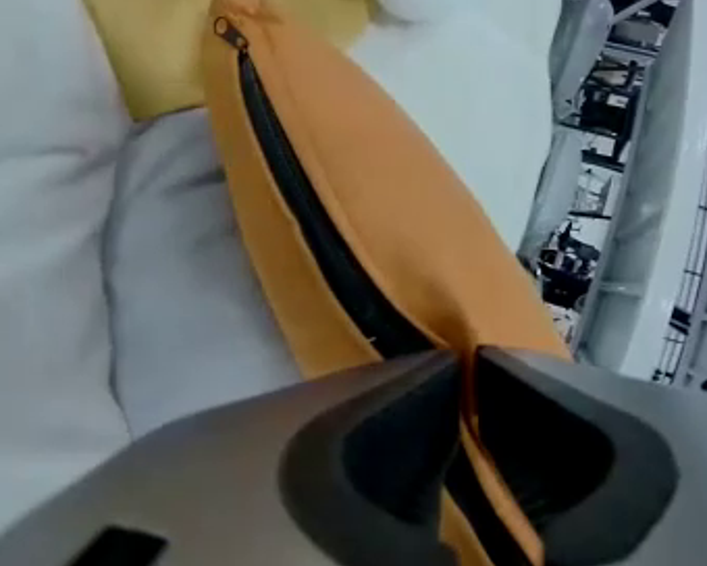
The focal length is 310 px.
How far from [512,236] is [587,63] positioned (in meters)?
0.806

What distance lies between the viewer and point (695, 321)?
2.113 feet

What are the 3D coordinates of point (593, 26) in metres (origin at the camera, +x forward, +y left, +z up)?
(0.512, -0.651, 0.726)

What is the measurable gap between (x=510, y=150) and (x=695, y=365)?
991mm

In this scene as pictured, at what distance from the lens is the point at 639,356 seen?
0.363 meters

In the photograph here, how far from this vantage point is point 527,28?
1.041 ft

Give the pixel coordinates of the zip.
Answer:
[304, 209]

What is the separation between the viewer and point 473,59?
1.014 ft

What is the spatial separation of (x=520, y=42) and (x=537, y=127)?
0.461 ft

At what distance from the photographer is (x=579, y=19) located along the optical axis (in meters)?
0.513

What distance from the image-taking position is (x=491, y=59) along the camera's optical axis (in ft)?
1.041

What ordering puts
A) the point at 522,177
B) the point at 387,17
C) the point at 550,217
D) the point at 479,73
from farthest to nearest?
the point at 550,217
the point at 522,177
the point at 479,73
the point at 387,17

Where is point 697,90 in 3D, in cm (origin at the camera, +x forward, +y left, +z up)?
(25.8, -59.4, 31.4)

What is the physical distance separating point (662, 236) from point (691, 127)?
216mm

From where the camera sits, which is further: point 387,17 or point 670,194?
point 670,194

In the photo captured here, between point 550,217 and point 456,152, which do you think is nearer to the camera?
point 456,152

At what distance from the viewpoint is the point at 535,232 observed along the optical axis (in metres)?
0.662

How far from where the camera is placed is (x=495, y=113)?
34.6 centimetres
